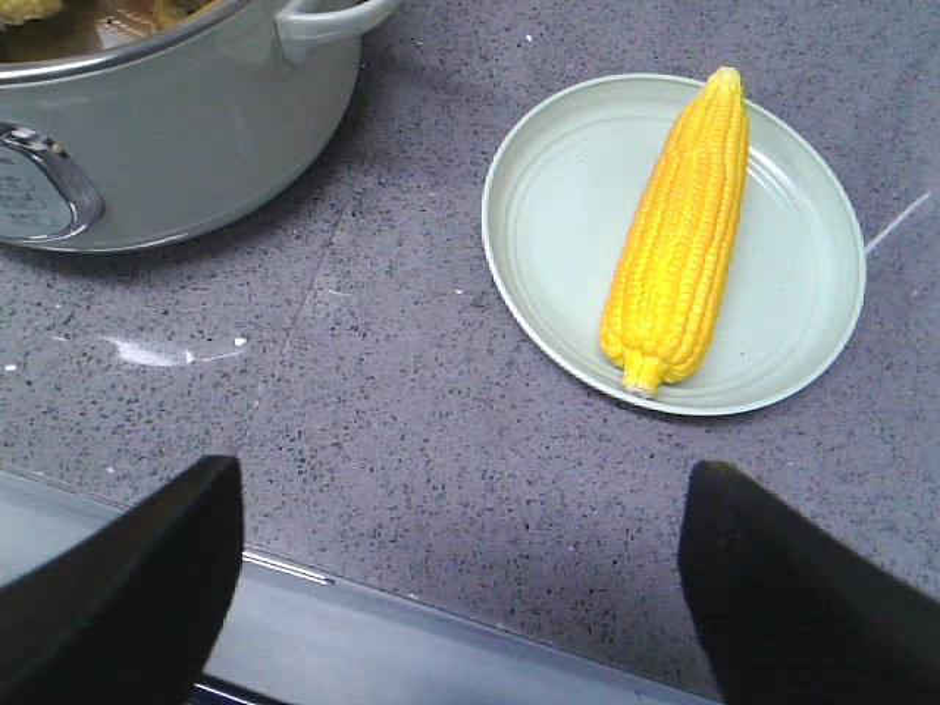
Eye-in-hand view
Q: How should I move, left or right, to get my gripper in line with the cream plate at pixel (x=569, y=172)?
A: right
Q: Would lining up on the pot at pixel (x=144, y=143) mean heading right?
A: no
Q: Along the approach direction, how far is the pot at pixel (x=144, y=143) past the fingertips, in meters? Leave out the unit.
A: 0.185
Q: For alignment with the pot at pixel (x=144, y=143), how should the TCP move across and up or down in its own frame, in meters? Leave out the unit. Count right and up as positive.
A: (-0.121, 0.038)
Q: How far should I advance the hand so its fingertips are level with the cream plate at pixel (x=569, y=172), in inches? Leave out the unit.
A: 11.9
